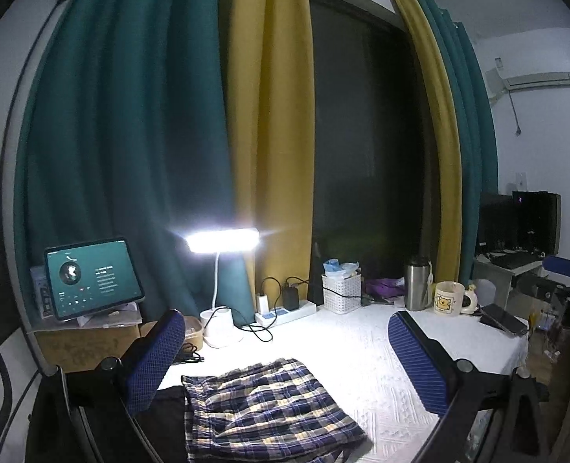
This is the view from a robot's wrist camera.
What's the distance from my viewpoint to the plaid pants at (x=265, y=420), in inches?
11.5
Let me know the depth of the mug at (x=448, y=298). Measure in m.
0.554
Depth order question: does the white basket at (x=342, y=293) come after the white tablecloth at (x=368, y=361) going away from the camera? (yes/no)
yes
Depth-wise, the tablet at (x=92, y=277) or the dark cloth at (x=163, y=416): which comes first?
dark cloth
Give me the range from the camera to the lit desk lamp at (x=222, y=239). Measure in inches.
19.2
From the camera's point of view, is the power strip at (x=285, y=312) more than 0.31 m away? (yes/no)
yes
